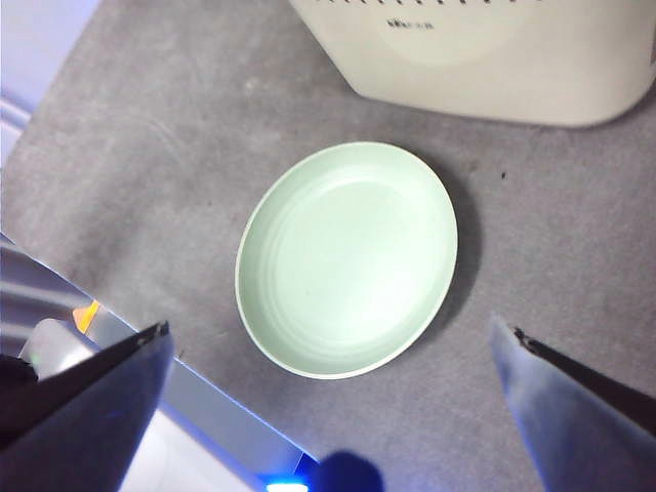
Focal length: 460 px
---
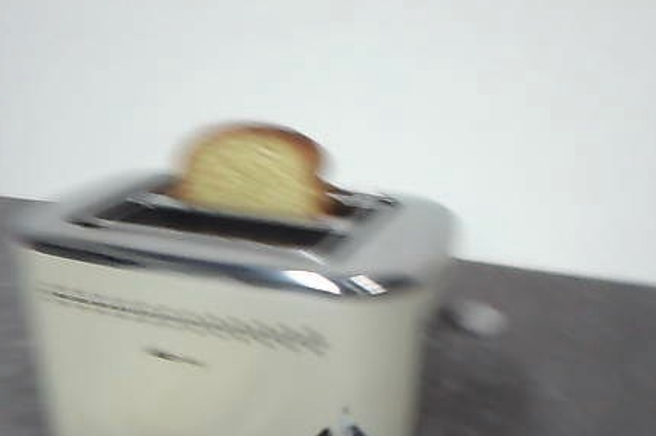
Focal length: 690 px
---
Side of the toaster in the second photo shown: left.
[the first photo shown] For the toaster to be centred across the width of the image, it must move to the left.
